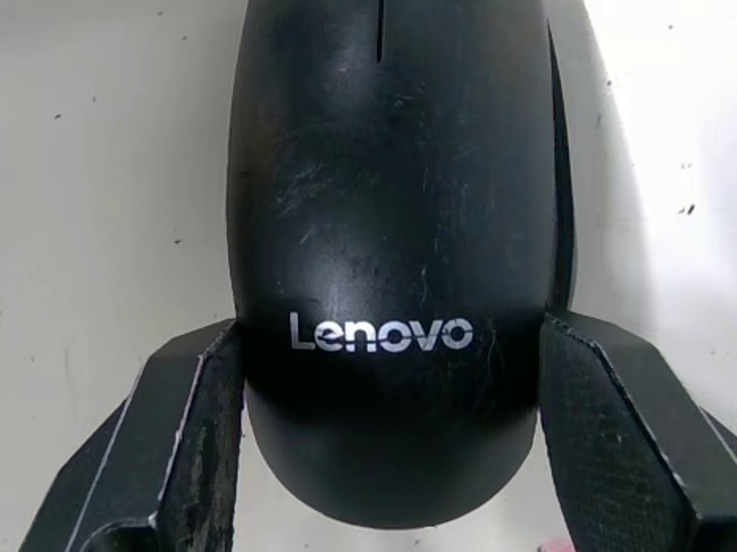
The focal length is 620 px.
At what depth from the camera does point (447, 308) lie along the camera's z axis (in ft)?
0.280

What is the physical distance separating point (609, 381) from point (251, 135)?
0.063 m

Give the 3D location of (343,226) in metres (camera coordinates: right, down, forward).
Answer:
(-0.004, -0.007, 0.088)

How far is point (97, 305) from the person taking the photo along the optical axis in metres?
0.127

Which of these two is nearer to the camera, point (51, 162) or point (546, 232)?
point (546, 232)

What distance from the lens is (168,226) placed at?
12.9cm

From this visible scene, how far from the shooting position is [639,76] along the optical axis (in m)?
0.134

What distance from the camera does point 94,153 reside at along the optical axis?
5.24 inches

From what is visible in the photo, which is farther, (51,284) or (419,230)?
(51,284)

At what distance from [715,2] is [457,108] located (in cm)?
8.1

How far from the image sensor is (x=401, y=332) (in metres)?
0.084

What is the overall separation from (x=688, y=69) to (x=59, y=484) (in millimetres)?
138

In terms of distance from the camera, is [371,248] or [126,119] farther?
[126,119]

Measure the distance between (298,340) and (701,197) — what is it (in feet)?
0.294

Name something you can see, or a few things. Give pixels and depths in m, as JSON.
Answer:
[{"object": "mouse cover", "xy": [395, 219], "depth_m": 0.087}]

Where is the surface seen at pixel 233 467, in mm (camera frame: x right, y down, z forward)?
(-19, 26, 85)

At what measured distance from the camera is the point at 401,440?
0.085m

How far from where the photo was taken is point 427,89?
3.65 inches
